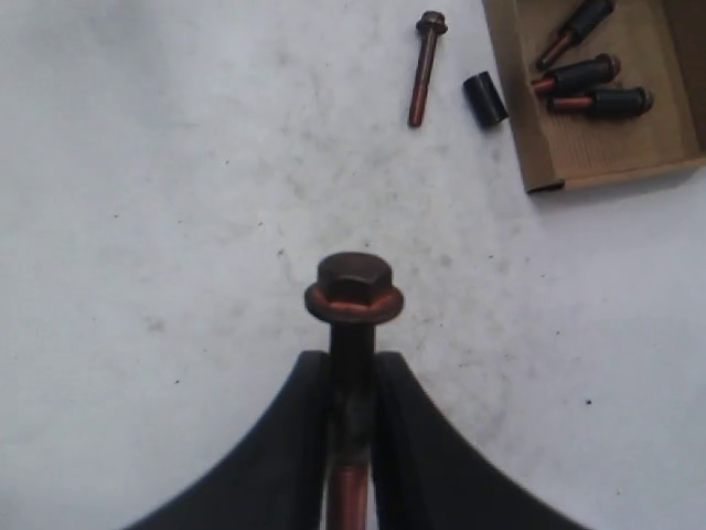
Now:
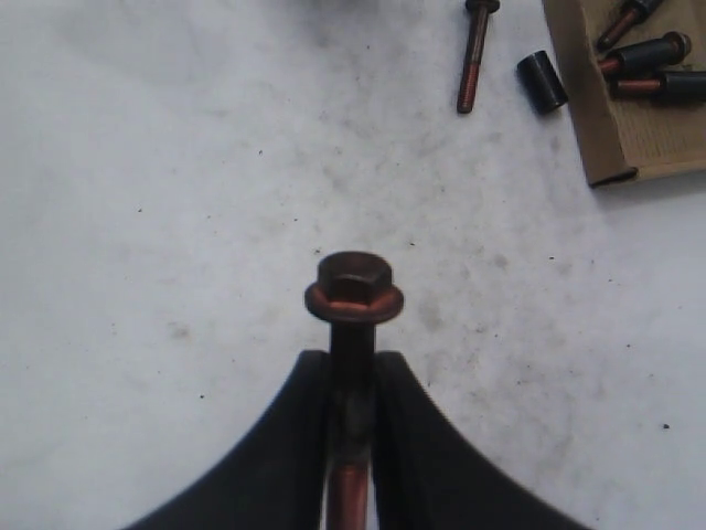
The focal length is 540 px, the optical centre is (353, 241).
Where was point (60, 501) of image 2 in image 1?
[50, 477]
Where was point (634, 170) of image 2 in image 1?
[562, 182]
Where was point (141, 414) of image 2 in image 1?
[122, 399]
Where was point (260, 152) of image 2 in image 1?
[227, 163]
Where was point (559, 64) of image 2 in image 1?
[501, 82]
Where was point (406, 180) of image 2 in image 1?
[362, 187]
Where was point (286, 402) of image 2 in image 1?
on the gripper
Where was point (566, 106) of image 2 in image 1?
[507, 121]
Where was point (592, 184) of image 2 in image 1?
[529, 191]
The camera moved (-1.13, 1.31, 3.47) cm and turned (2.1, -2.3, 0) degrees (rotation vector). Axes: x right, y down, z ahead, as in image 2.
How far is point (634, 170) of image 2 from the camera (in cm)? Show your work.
Same point in image 1: (562, 182)
Lens distortion: small
Without the rotation = (562, 182) rotated by (-2.1, 2.3, 0) degrees = (587, 201)
Shift in x = 587 - 634 = -47 px
Pixels from centre = 587 - 353 = 234 px
Depth = (focal length * move right - pixels from centre * move ahead) / shift = (540 * (-1.13) - 234 * 3.47) / (-47) = (-610.2 - 811.98) / (-47) = -1422.18 / (-47) = 30.3 cm
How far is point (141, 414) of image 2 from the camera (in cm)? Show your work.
Same point in image 1: (122, 399)
Lens distortion: small
Without the rotation = (122, 399) rotated by (-2.1, 2.3, 0) degrees = (145, 418)
Shift in x = 145 - 141 = 4 px, too small to triangulate
Depth ≈ 27.0 cm
